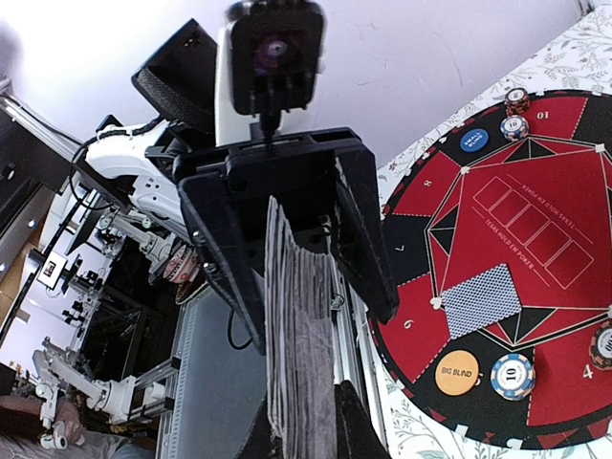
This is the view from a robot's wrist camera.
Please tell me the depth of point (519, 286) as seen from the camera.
29.2 centimeters
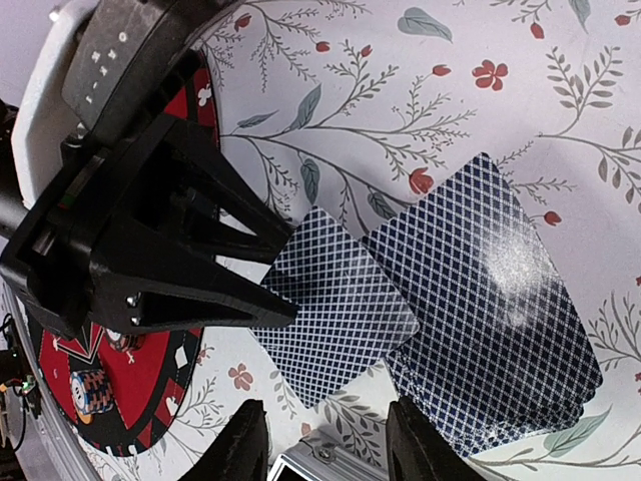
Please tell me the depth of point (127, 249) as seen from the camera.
9.2 centimeters
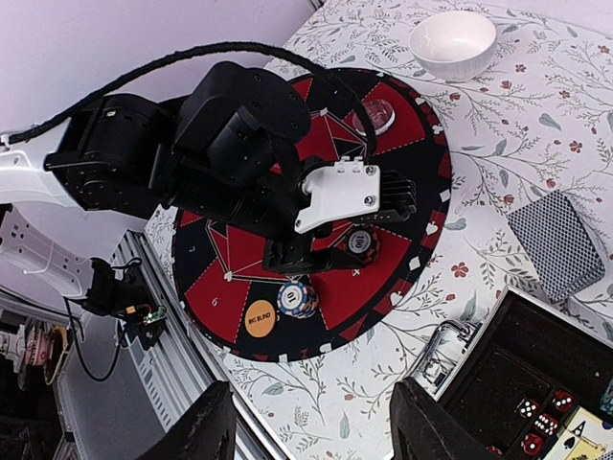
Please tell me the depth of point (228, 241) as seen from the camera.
48.9 centimeters
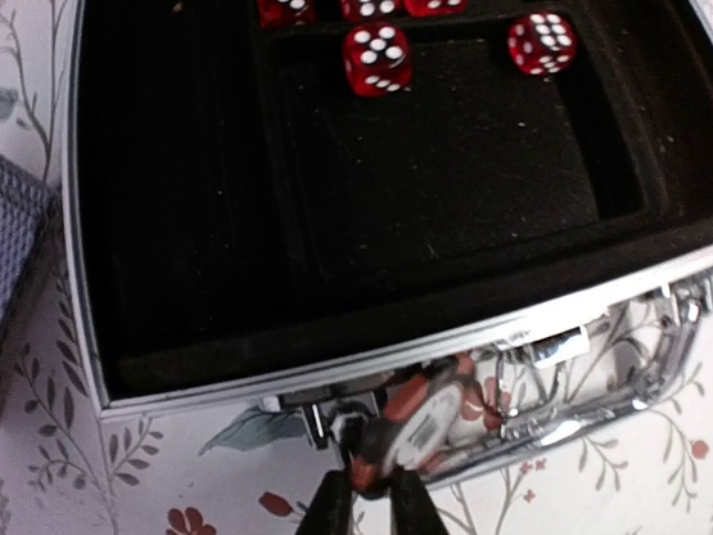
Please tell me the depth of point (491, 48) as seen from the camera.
12.2 centimeters
